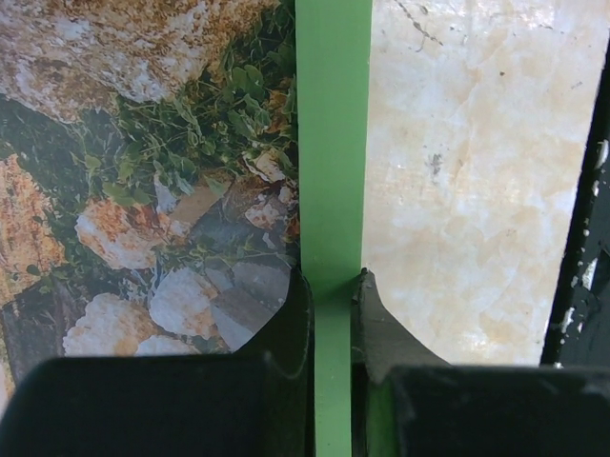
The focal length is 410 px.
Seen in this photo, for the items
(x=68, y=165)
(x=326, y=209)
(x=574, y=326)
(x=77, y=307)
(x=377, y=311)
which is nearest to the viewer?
(x=377, y=311)

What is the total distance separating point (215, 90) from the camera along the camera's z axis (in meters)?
0.138

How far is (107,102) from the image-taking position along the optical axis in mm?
144

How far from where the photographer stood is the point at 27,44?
142 millimetres

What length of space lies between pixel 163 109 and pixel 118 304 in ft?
0.272

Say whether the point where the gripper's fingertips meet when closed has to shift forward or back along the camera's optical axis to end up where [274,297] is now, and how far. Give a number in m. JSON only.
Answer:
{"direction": "forward", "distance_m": 0.020}

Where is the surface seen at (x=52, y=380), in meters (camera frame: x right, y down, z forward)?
(-0.020, 0.012, 0.035)

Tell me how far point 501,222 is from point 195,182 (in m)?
0.157

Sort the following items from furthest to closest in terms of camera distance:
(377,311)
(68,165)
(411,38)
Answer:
(411,38) → (68,165) → (377,311)

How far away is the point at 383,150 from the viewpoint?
20.8 cm

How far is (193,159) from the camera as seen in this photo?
0.479 feet

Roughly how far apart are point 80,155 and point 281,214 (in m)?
0.074

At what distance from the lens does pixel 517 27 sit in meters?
0.192

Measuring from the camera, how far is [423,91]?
0.201m

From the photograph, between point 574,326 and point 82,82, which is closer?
point 82,82

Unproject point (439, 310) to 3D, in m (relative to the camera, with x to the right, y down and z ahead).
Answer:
(0.076, 0.046, 0.224)

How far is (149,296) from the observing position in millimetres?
171

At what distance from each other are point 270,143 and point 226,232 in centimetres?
3.8

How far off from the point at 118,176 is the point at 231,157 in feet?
0.140

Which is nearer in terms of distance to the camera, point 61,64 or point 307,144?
point 307,144

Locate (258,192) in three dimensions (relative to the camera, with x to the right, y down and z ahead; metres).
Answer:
(-0.016, -0.013, 0.149)

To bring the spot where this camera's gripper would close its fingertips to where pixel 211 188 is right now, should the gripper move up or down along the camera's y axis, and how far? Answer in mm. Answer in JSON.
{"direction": "up", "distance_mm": 33}

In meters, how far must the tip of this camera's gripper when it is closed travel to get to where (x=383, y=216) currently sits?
0.077

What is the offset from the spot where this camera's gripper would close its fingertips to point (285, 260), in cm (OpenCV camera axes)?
(-2.0, -0.7, 1.2)

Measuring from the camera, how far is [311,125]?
120mm

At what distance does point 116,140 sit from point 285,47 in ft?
0.219

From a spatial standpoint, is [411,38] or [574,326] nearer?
[411,38]
